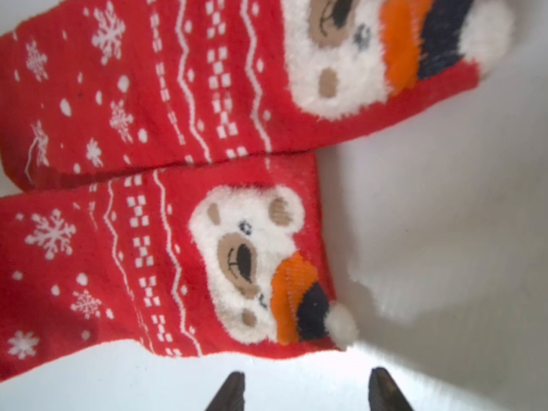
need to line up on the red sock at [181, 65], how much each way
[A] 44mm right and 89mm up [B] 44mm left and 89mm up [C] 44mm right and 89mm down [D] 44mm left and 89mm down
B
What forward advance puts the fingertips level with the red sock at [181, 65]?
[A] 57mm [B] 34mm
A
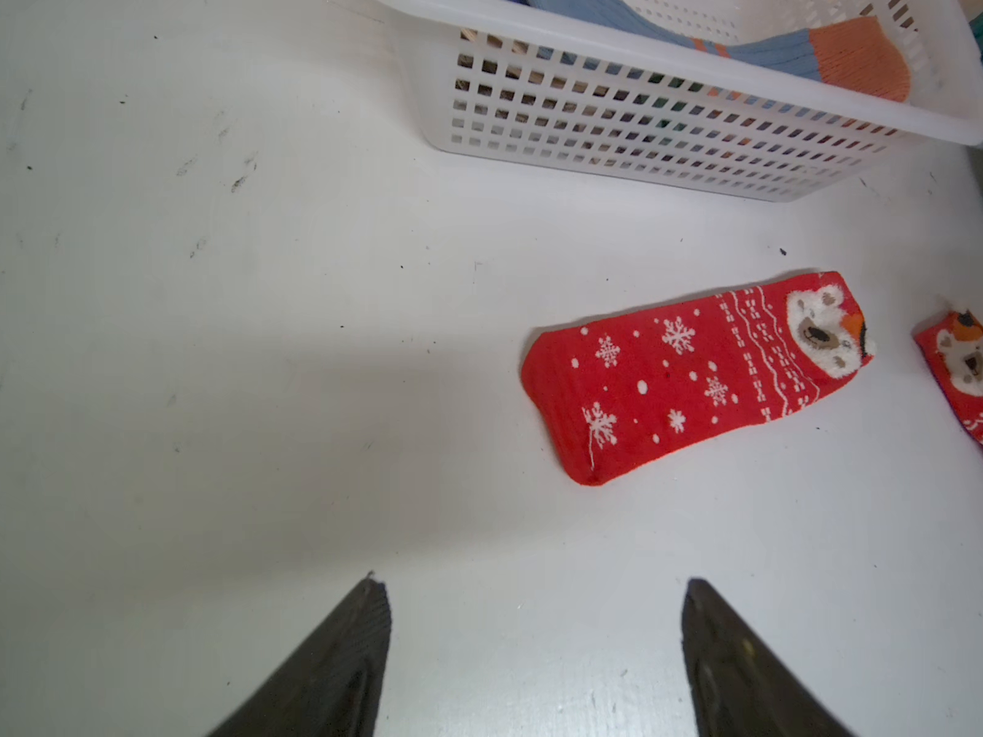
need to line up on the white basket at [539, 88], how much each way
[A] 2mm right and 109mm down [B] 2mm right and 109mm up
B
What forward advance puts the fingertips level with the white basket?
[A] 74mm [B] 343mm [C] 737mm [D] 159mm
D
